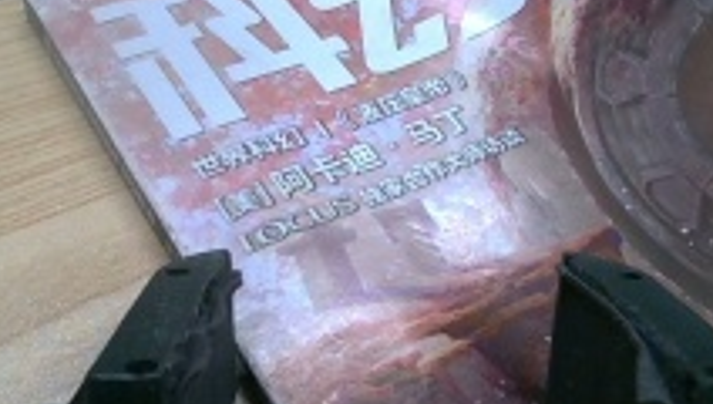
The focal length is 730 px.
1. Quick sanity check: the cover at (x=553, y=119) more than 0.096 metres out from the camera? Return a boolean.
True
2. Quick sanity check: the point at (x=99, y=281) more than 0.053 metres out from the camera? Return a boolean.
True
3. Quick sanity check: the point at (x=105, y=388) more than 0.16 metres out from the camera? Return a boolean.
False
